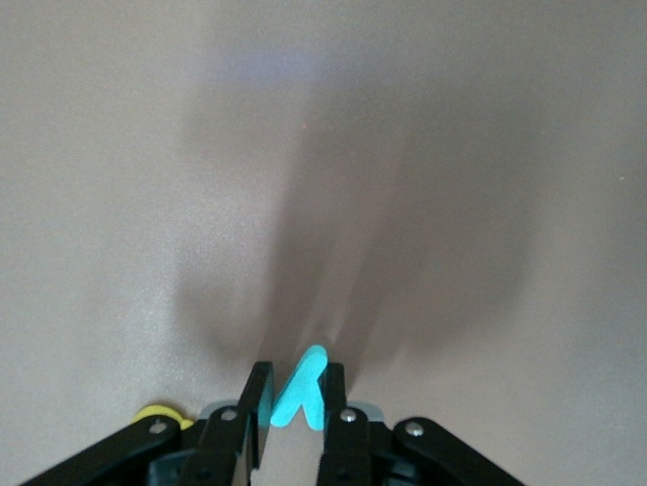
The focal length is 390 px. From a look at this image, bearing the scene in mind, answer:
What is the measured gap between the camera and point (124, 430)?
10.9 centimetres

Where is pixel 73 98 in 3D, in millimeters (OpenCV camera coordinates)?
(-91, -52, 139)

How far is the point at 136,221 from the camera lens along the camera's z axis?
147 mm

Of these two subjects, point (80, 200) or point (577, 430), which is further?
point (577, 430)

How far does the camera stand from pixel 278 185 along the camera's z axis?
148 millimetres

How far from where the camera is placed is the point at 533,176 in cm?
15.4

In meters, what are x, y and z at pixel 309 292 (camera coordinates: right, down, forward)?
(-0.006, 0.019, 0.155)

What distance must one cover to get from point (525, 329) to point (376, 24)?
135 millimetres

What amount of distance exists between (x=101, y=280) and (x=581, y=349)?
0.199 m

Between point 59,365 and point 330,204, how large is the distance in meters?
0.124

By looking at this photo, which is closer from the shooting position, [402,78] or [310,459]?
[402,78]

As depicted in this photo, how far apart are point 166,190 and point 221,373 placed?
0.246 feet

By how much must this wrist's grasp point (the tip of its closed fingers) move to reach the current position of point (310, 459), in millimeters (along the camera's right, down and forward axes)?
(4, 32, 2)

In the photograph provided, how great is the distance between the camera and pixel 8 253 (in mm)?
145

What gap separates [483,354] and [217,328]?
0.362ft

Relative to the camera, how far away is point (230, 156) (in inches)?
5.73

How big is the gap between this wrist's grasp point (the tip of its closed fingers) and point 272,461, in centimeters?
3.4

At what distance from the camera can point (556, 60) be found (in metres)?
0.148

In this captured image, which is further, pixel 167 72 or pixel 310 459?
pixel 310 459

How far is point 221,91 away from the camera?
0.465 ft

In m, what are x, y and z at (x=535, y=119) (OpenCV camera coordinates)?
(0.081, -0.048, 0.151)

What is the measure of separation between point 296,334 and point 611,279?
5.26 inches

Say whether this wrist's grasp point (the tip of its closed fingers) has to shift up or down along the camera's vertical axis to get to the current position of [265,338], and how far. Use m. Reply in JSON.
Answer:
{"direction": "up", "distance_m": 0.022}

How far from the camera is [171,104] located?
0.464ft

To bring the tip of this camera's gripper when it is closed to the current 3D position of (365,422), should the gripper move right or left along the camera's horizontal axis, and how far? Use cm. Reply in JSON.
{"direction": "right", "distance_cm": 2.2}
